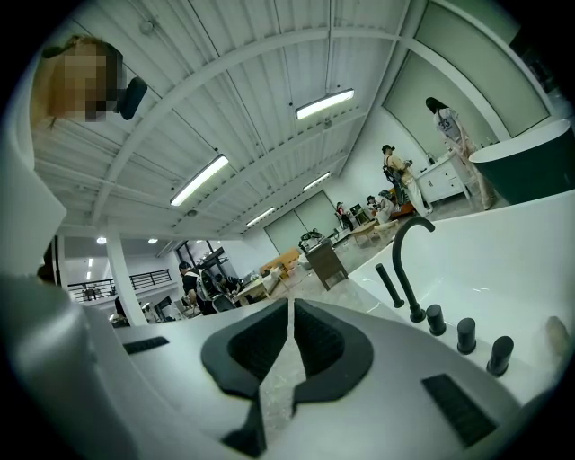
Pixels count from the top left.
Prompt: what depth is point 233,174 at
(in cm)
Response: 262.3 centimetres.

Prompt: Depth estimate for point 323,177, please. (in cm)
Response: 458.8 centimetres.

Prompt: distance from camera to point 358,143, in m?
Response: 3.699 metres.

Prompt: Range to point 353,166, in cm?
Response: 457.7 centimetres.

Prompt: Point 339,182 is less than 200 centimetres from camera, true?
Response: No.

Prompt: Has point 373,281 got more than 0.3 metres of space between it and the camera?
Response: Yes.

